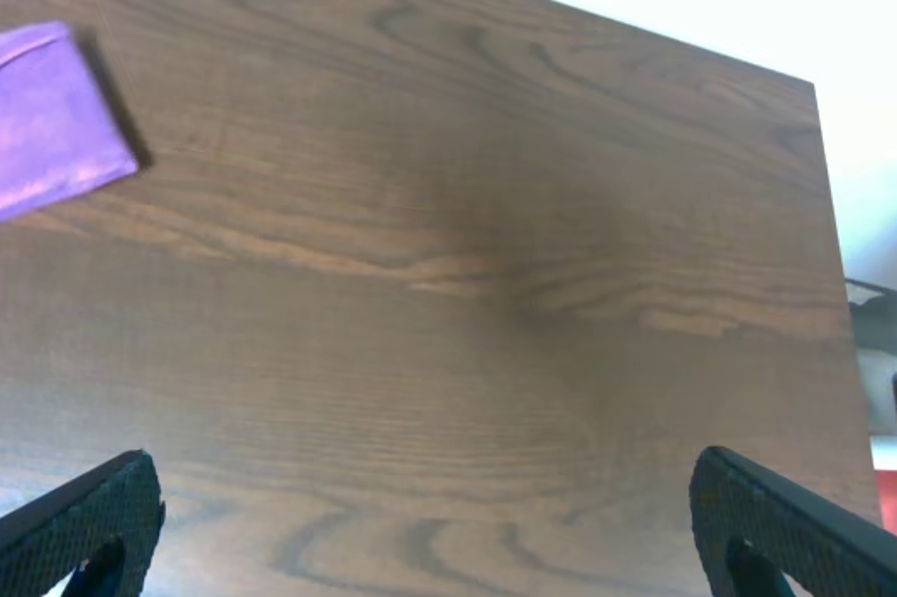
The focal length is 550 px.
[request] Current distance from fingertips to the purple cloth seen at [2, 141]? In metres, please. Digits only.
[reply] 0.442
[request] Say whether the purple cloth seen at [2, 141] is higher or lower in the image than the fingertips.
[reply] higher
